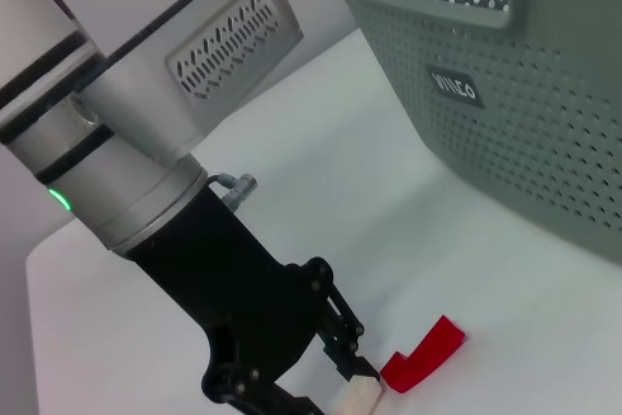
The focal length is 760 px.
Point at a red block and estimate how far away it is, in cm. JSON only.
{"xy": [404, 372], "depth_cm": 41.7}
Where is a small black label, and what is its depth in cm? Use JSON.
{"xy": [452, 84], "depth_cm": 43.7}
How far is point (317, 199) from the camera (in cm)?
62.4
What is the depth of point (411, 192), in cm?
57.1
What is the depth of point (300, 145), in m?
0.718
